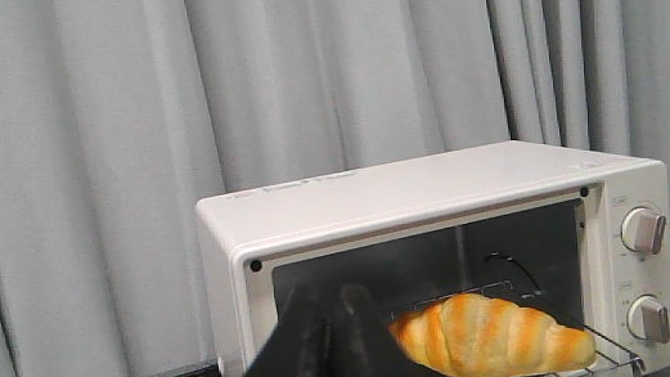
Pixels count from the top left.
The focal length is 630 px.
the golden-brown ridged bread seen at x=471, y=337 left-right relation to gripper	right
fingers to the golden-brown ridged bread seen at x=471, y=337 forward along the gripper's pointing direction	279 mm
